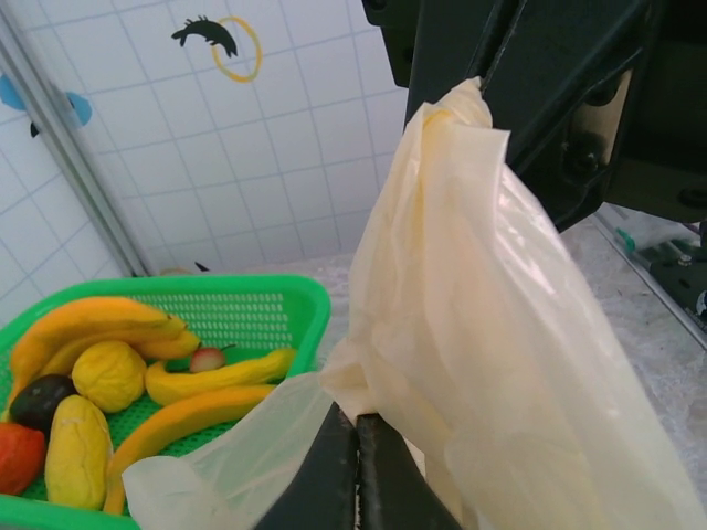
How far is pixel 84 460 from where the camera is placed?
37.3 cm

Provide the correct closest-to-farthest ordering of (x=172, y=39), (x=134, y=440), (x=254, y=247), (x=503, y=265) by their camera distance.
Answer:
(x=503, y=265) → (x=134, y=440) → (x=172, y=39) → (x=254, y=247)

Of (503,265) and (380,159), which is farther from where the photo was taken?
(380,159)

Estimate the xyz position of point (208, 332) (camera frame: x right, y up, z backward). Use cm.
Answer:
(-16.5, -7.5, -49.6)

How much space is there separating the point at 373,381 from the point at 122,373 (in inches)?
17.32

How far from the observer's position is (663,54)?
9.2 centimetres

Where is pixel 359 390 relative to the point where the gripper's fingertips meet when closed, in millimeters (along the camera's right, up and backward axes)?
(0, 6, 2)

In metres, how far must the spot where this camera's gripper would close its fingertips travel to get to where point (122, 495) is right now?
0.37

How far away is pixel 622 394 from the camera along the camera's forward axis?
0.07 m

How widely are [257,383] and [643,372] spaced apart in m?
0.36

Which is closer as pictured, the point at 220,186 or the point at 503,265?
the point at 503,265

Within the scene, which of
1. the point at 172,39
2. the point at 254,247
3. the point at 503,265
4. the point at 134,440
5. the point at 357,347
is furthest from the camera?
the point at 254,247

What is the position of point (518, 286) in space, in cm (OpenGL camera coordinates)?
(2.8, -0.3, -7.3)

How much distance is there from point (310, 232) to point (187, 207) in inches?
8.14

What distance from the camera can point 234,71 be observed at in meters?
0.59

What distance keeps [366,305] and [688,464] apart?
0.36 meters

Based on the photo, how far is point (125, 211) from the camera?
716 mm

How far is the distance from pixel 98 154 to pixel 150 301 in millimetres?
311

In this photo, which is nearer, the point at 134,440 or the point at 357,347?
the point at 357,347

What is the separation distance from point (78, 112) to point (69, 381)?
40.3cm

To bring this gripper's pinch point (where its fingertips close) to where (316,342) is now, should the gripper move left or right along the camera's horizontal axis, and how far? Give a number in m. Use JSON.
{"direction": "left", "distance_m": 0.032}

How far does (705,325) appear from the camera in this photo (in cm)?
41.4

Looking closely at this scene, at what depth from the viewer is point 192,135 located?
0.64 meters

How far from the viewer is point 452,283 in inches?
3.07

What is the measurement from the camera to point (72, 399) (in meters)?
0.42

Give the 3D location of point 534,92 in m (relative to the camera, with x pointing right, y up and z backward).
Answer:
(0.032, 0.031, -0.077)

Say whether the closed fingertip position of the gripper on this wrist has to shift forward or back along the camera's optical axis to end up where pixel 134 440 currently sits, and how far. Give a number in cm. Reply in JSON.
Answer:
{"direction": "forward", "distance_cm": 29.5}
